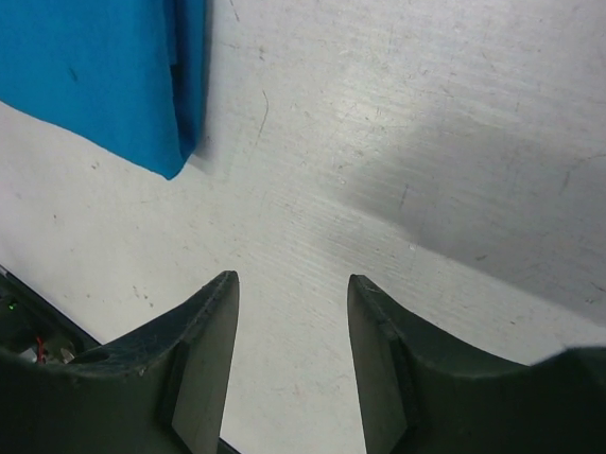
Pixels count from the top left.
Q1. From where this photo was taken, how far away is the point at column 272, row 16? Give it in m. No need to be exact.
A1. The point at column 272, row 16 sits 0.16 meters from the camera.

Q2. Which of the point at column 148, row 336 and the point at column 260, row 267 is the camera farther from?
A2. Of the point at column 148, row 336 and the point at column 260, row 267, the more remote from the camera is the point at column 260, row 267.

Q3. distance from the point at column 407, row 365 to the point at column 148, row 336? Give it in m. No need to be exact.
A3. The vector from the point at column 407, row 365 to the point at column 148, row 336 has a length of 0.05 meters.

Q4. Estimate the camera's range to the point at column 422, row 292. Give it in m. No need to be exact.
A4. In camera coordinates, the point at column 422, row 292 has a depth of 0.17 meters.

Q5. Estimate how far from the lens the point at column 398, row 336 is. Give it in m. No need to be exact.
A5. The camera's distance to the point at column 398, row 336 comes out to 0.09 meters.

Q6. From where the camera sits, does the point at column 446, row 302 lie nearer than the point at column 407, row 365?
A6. no

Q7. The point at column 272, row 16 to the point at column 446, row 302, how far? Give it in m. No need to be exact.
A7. The distance separating the point at column 272, row 16 and the point at column 446, row 302 is roughly 0.13 meters.

